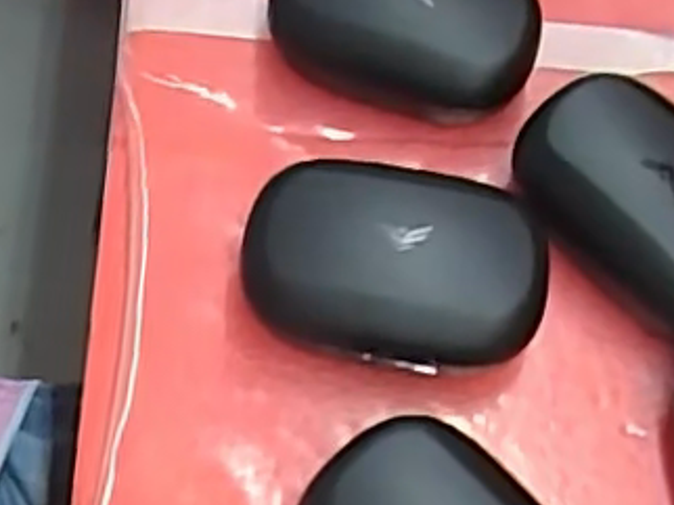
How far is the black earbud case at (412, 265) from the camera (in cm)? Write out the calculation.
Edges: (242, 240), (547, 292)
Physical span ≈ 9.1 cm
Span in pixels = √((547 - 242)² + (292 - 240)²) = 309 px
Focal length ≈ 1190 px
Depth = focal length × physical span / span in pixels = 1190 × 9.1 / 309 = 35.0 cm
